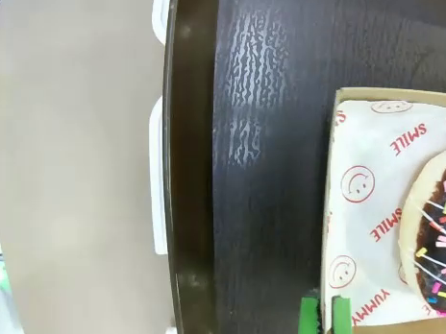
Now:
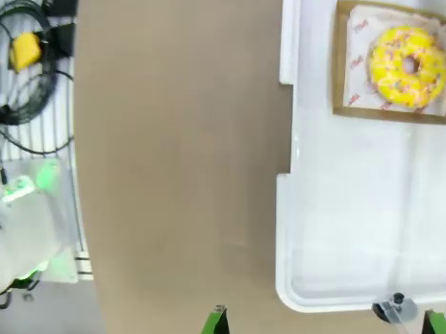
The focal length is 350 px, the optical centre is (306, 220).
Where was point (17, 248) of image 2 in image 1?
out of view
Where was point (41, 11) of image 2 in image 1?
out of view
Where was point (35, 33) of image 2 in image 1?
out of view
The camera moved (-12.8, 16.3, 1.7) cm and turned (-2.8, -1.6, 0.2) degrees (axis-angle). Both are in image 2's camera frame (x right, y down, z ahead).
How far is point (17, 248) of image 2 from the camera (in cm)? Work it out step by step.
Match in image 1: out of view, so can't triangulate
Estimated depth ≈ 39.9 cm
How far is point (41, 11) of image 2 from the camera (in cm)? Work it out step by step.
Match in image 1: out of view, so can't triangulate
Estimated depth ≈ 38.0 cm
